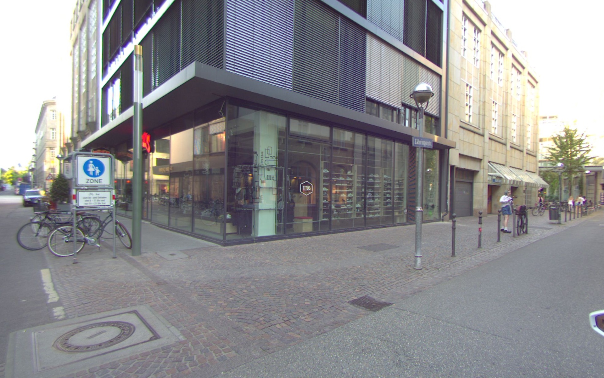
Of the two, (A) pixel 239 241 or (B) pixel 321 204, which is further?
(B) pixel 321 204

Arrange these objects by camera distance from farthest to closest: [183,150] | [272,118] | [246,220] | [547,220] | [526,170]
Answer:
[183,150]
[526,170]
[547,220]
[272,118]
[246,220]

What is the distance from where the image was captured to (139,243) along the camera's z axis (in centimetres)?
816

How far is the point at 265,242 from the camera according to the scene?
8.49 metres

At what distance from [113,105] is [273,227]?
13.8 meters

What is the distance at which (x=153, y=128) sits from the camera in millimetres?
13181

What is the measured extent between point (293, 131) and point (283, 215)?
8.32 ft

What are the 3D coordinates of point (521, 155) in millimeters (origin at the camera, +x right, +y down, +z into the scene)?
(20175, -3238, 28840)

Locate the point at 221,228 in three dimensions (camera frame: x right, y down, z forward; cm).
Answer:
(-251, 108, 946)

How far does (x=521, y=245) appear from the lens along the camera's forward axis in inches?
363

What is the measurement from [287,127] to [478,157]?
17.5 m

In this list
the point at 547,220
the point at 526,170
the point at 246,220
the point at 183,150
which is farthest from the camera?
the point at 183,150

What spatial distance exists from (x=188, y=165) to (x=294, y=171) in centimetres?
1008

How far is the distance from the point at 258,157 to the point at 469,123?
16716 mm

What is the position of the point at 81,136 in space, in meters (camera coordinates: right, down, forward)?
(-18.31, -4.29, 25.49)

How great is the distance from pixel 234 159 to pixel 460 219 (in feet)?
48.7

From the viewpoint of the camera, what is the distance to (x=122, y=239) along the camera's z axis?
7.74 meters

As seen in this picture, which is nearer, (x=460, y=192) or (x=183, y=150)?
(x=460, y=192)

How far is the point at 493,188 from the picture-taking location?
2566 cm

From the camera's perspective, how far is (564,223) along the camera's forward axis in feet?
56.9

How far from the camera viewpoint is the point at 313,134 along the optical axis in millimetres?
10374

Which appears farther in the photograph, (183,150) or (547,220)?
(183,150)

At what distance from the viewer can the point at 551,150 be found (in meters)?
32.6
